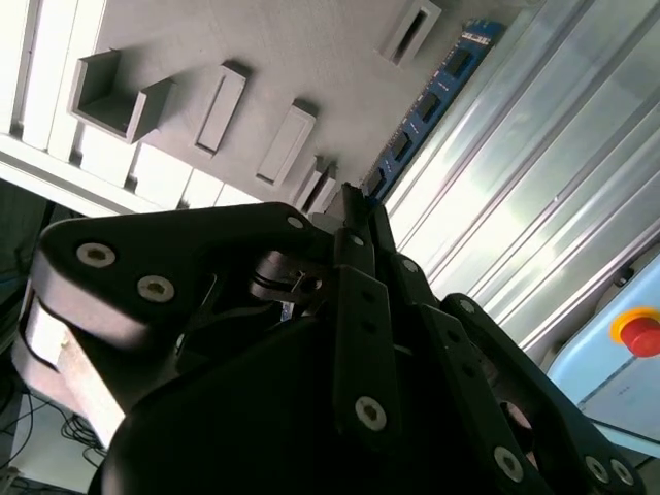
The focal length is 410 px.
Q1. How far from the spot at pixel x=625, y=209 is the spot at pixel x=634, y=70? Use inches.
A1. 4 inches

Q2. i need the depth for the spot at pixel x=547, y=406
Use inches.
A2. 4 inches

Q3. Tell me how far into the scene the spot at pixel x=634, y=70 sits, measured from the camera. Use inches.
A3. 10 inches

